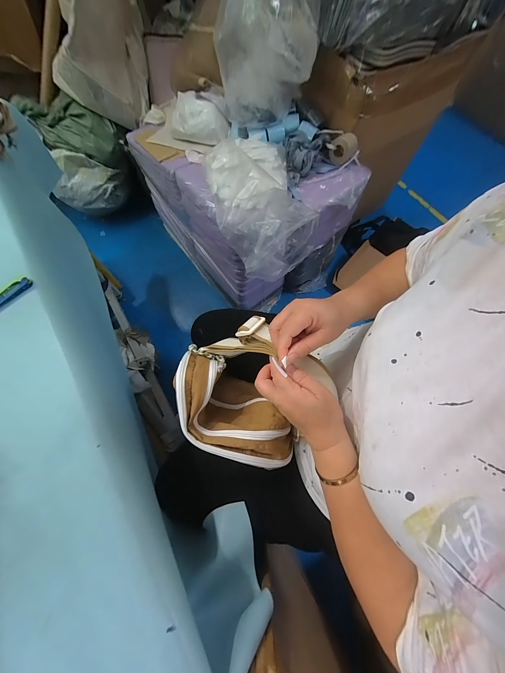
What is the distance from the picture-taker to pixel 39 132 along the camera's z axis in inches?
40.45

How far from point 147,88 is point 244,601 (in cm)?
165.9

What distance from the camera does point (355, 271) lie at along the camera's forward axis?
3.893ft

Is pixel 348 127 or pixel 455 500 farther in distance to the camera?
pixel 348 127

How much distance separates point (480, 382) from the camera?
0.575ft

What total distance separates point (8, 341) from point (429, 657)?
600 mm

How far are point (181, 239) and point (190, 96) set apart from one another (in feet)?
1.683

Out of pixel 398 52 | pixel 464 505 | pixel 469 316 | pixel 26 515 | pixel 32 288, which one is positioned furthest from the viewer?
pixel 398 52

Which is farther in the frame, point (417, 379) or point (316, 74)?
point (316, 74)

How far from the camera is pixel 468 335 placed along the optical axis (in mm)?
193

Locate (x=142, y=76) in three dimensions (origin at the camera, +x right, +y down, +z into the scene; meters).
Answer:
(-0.451, -1.079, 0.989)

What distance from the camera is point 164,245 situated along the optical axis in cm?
133.1

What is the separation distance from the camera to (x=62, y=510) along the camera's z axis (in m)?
0.297

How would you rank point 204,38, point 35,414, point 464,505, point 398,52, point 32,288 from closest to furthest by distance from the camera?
point 464,505 → point 35,414 → point 32,288 → point 398,52 → point 204,38

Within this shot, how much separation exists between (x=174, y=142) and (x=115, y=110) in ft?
1.268

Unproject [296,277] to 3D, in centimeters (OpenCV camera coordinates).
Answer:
(21.2, -27.2, 108.2)

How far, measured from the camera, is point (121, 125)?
42.51 inches

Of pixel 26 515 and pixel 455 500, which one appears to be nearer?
pixel 455 500

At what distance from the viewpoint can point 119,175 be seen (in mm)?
1180

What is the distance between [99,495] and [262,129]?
1.039 meters

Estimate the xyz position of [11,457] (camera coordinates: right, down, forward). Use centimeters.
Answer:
(-30.9, 15.6, 31.7)

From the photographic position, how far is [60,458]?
0.317m

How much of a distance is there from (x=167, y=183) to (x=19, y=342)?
0.795m
